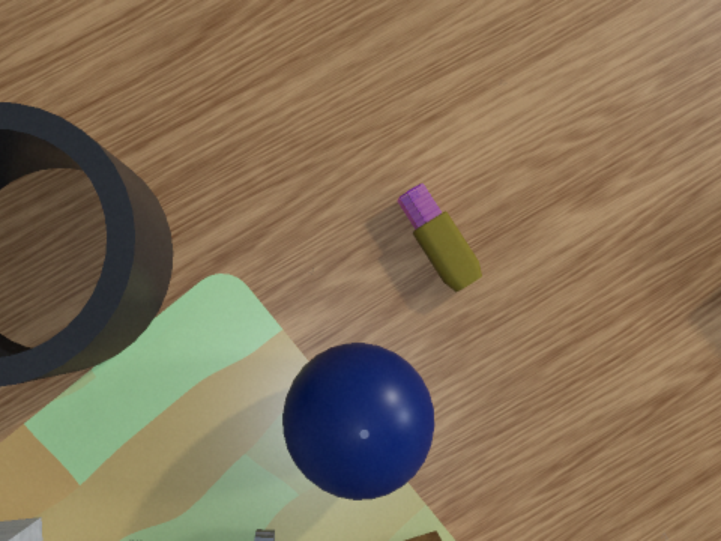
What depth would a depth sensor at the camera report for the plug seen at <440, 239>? 22.5cm
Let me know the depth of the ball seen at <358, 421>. 17.3cm
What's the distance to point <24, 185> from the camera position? 22.5cm
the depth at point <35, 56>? 23.0cm
